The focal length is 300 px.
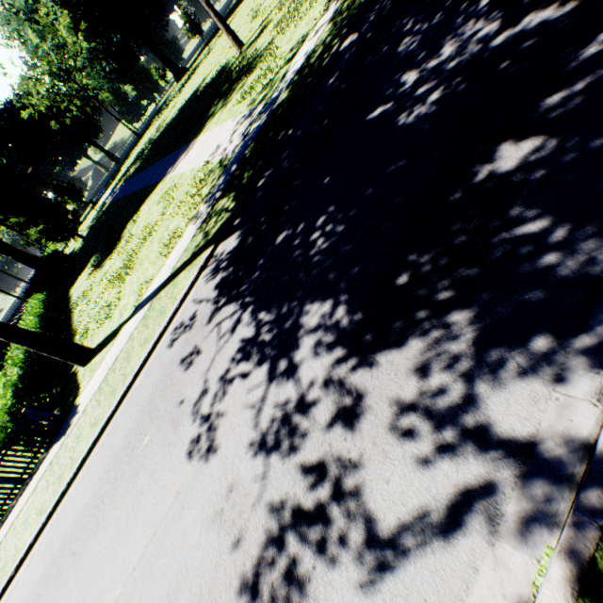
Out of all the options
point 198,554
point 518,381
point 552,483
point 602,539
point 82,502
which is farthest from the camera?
point 82,502

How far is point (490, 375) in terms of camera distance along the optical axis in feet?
9.93

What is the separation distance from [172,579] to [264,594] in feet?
6.12

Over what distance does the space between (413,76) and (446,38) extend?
3.12 feet

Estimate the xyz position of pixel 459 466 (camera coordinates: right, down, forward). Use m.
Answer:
(1.49, 1.56, 2.85)

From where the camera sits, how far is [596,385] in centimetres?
250

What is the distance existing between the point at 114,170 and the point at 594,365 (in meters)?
92.4

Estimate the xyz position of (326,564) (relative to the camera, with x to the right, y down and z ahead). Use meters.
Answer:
(0.27, 2.80, 3.20)

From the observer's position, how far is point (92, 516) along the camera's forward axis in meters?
6.70

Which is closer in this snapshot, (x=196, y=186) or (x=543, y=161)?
(x=543, y=161)

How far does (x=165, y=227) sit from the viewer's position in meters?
14.4

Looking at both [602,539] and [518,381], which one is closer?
[602,539]

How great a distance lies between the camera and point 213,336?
6.86m

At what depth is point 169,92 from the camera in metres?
73.2

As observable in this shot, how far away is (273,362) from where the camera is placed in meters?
5.16

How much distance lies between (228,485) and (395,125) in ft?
23.3

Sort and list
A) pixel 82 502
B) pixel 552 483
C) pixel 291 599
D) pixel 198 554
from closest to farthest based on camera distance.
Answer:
pixel 552 483
pixel 291 599
pixel 198 554
pixel 82 502

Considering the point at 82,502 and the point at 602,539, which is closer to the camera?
the point at 602,539

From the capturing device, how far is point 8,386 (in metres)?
11.8

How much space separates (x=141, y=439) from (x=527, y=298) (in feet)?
25.3

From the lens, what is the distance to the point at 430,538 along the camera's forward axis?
275cm

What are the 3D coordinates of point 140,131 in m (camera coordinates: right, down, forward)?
(-40.96, -43.36, 76.88)

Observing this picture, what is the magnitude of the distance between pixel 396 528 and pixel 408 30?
33.4ft
